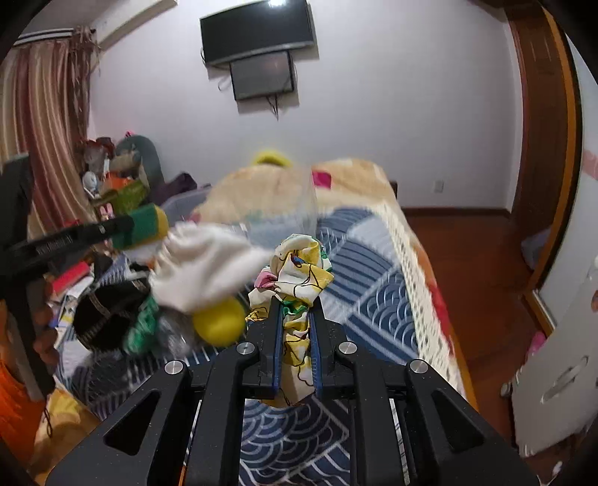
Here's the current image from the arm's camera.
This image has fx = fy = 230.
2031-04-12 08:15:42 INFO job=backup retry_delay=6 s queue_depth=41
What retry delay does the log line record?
The log line records a retry delay of 6 s.
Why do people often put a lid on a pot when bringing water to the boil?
A lid traps heat and steam, so the water boils sooner.
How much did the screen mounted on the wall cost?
The photo doesn't show what the wall-mounted screen cost, so I can't tell.
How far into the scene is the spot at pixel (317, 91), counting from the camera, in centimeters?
around 124.4 cm
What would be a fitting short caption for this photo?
Gripper holding patterned fabric over a cluttered bed
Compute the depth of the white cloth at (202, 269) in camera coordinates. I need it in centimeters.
around 18.1 cm
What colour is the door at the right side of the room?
Brown
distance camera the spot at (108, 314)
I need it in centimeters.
around 16.8 cm
